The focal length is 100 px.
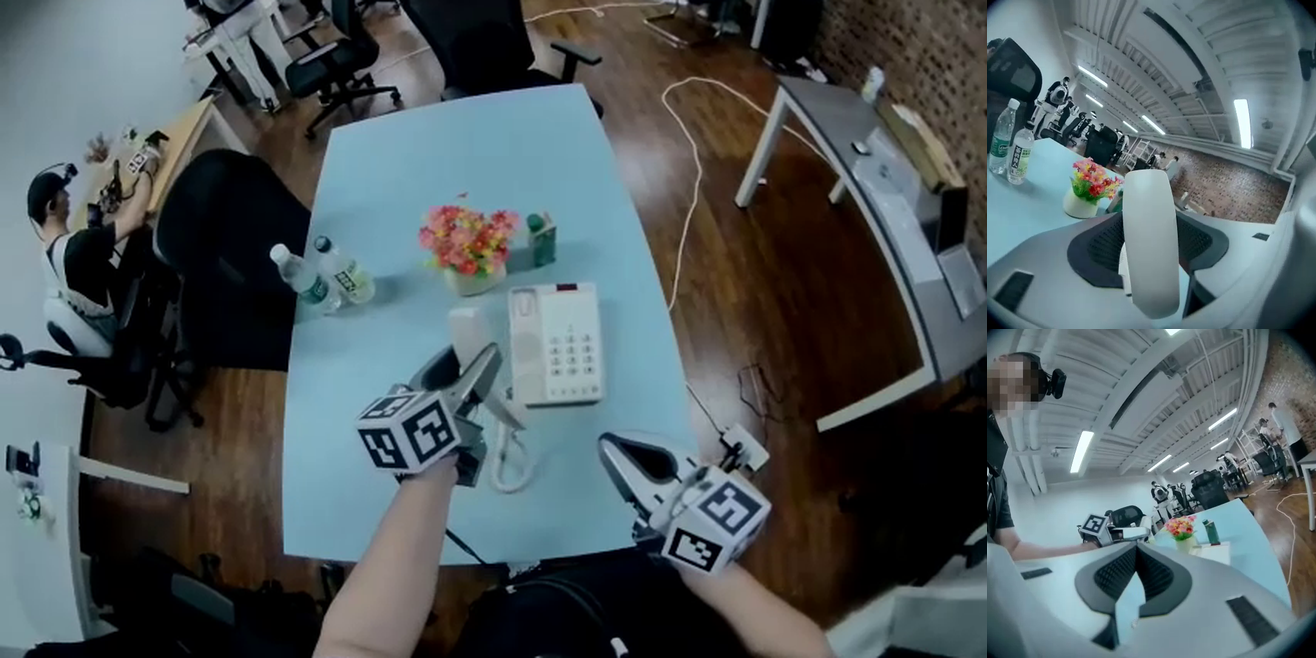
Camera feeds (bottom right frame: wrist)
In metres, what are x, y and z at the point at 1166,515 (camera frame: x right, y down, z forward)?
(0.508, 0.735, 3.199)

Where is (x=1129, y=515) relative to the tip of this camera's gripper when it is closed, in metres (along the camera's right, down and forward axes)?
(-0.180, 0.154, 0.758)

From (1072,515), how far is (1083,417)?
96.45 inches

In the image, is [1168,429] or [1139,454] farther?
[1139,454]

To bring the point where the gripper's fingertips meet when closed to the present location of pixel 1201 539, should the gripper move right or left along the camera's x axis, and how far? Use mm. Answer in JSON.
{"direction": "right", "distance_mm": 304}

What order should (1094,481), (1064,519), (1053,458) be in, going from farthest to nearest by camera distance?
(1094,481)
(1064,519)
(1053,458)

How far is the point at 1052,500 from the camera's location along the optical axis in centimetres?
187.8

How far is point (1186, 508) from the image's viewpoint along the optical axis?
2309mm

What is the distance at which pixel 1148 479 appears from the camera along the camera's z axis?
186.65 inches

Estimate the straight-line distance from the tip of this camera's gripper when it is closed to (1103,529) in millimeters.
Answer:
153

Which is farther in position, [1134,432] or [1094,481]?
[1094,481]

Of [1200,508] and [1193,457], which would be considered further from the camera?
[1193,457]

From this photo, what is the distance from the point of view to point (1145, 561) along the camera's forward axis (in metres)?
0.085

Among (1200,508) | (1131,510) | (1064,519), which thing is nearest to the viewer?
(1131,510)

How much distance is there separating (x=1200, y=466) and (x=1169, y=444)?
2298 millimetres

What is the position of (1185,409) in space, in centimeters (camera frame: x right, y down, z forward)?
(96.2, -221.7, 206.0)

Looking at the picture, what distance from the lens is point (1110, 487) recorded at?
3.268 meters

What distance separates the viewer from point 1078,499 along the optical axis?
7.923ft

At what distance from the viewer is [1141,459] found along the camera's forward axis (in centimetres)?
394.0

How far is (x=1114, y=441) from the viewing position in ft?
7.727

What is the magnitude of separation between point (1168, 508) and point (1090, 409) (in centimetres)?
326.7

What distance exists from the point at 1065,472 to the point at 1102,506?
165.2cm

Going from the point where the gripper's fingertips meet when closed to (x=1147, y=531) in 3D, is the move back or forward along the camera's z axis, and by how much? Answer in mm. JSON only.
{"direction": "forward", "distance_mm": 151}

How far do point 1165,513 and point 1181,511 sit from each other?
1015 millimetres

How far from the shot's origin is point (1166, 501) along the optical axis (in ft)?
10.145

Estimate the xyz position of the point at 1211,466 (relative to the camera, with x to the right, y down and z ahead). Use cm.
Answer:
(326.5, -144.5, 481.9)

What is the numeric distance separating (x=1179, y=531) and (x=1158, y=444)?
146.51 inches
